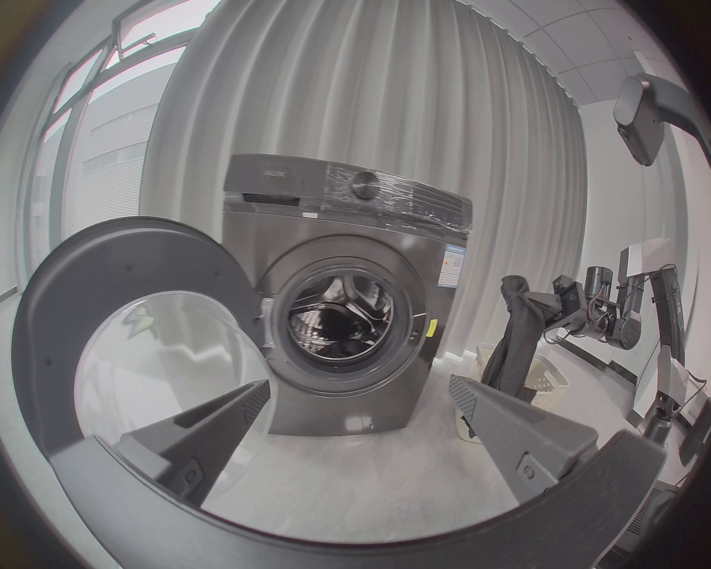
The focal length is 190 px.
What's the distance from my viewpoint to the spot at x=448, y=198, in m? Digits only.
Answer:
0.413
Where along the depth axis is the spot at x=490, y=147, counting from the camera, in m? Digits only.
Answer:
0.774
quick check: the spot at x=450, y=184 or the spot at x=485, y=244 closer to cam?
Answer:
spot at x=450, y=184
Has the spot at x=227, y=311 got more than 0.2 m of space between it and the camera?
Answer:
Yes
